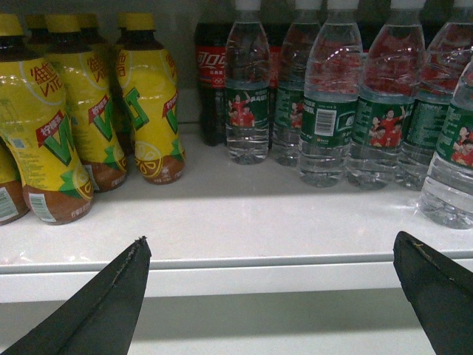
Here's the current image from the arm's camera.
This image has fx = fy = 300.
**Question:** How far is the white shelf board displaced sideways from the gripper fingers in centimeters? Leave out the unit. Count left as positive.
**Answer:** +1.7

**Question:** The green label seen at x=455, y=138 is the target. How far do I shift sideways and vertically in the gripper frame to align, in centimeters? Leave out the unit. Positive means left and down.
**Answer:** -19.9, +3.5

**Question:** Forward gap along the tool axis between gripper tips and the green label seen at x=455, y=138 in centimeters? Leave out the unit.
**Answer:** 19.3

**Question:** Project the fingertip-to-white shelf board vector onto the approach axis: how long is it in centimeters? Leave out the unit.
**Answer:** 17.9

